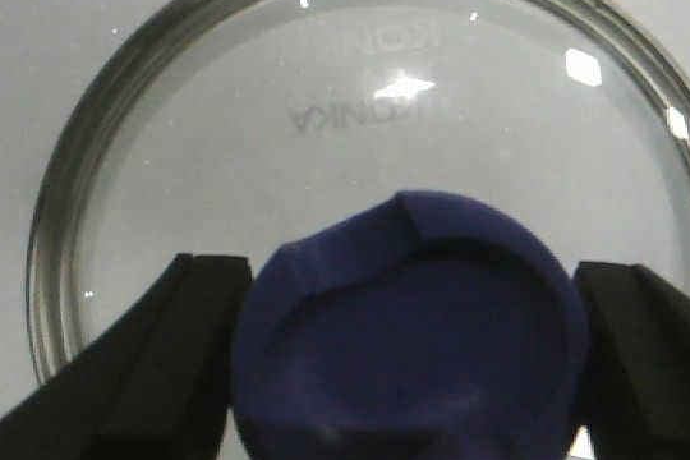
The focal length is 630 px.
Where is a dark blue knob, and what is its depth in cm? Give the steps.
Location: (412, 339)
Opposite edges: (234, 343), (588, 343)
Apparent span = 588 - 234 = 354 px
Physical span ≈ 5.2 cm
Depth = focal length · physical span / apparent span = 630 · 5.2 / 354 = 9.3 cm
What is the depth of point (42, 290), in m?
0.156
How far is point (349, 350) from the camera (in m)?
0.094
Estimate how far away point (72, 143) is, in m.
0.155
